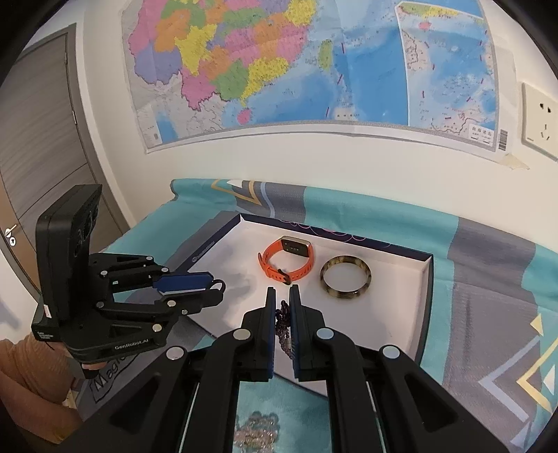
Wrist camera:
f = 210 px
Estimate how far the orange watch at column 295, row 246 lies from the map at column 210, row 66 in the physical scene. 0.382 metres
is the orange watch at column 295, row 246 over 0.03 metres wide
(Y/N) Y
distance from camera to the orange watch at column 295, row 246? 0.283 metres
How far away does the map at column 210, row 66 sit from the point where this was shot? 0.298 metres
